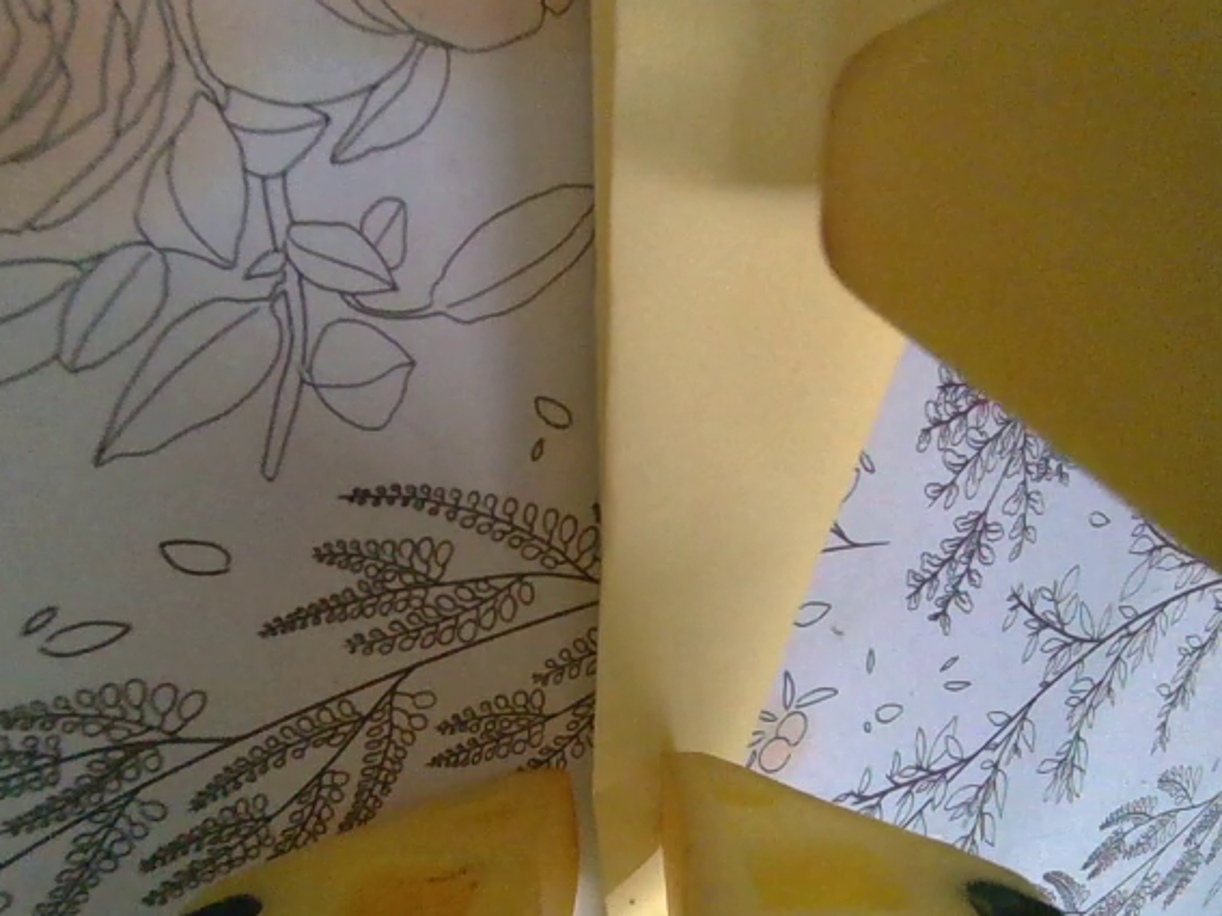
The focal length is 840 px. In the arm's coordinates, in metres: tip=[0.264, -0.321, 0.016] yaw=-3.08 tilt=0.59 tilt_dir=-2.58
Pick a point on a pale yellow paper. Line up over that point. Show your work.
Pale yellow paper: at (744, 365)
Where the gripper would land: (608, 794)
Gap right in the image ≈ 0.015 m
Gap up in the image ≈ 0.047 m
Image right, in the arm's axes = (cos(yaw), sin(yaw)) = (cos(-3.08), sin(-3.08)) = (-0.998, -0.062)
Image up, in the arm's axes = (-sin(yaw), cos(yaw)) = (0.062, -0.998)
Move = gap right · image right + gap up · image up = 0.015 · (-0.998, -0.062) + 0.047 · (0.062, -0.998) = (-0.012, -0.048) m
New position = tip + move = (0.264, -0.321) + (-0.012, -0.048) = (0.252, -0.369) m
Length of the move = √((-0.012)² + (-0.048)²) = 0.049 m
Lined up before the move (within 0.02 m)? 0.049 ≥ 0.02, so no
